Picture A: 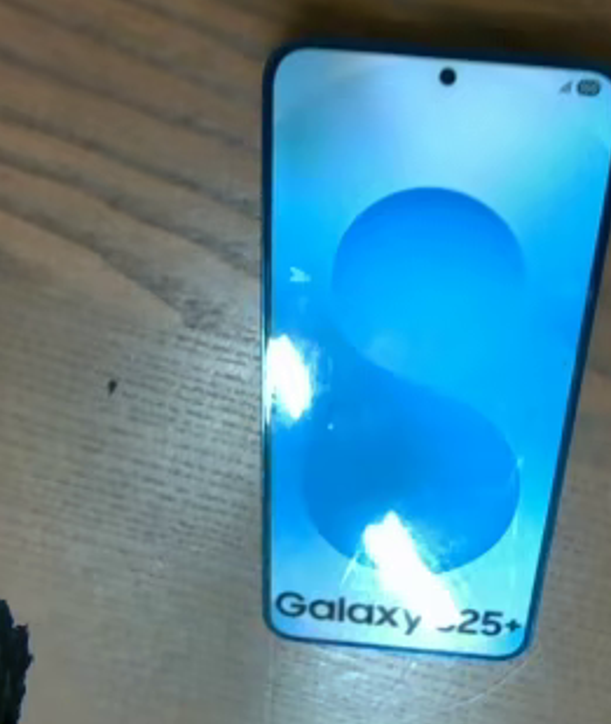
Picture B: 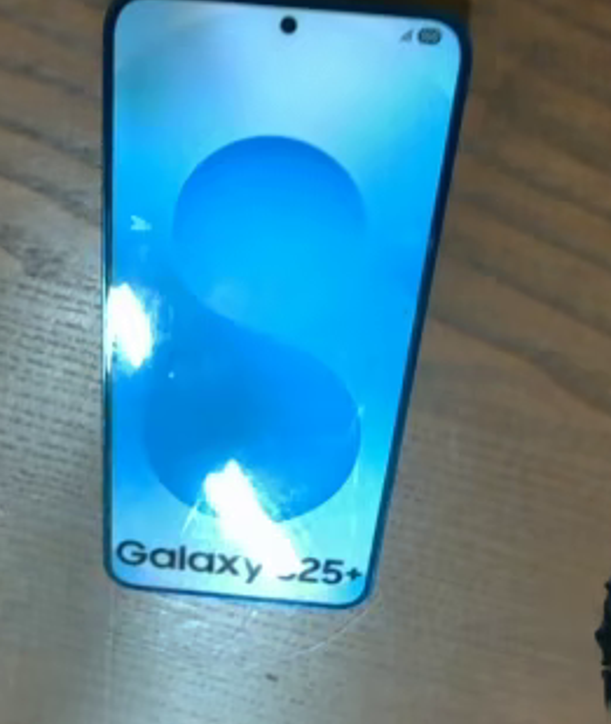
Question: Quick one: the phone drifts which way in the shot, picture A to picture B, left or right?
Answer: Left.

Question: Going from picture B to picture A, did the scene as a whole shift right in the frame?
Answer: Yes.

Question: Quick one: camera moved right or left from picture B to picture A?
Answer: Left.

